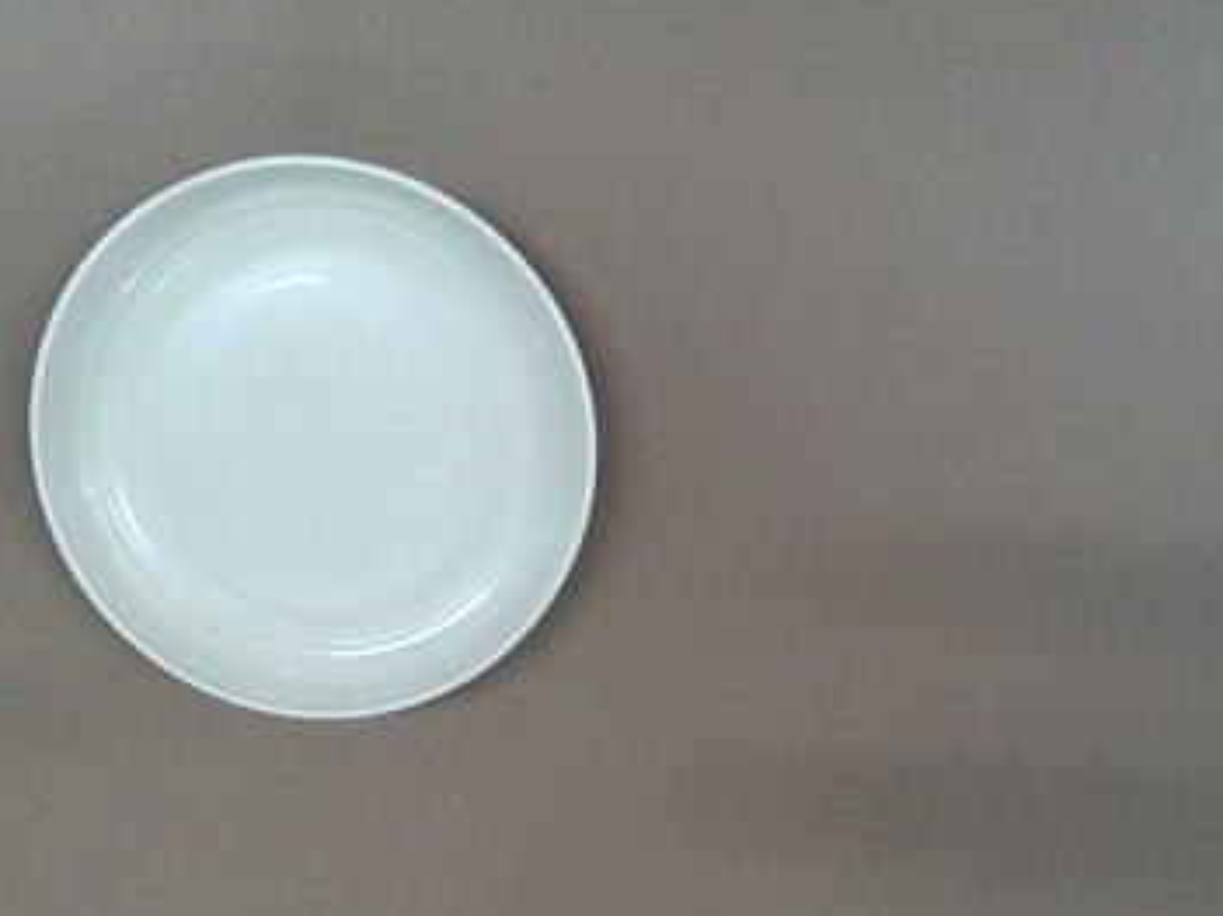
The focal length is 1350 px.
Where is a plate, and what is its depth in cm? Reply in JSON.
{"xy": [311, 416], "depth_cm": 48.8}
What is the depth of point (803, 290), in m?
0.477
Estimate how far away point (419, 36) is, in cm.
45.4
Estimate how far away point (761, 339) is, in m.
0.483
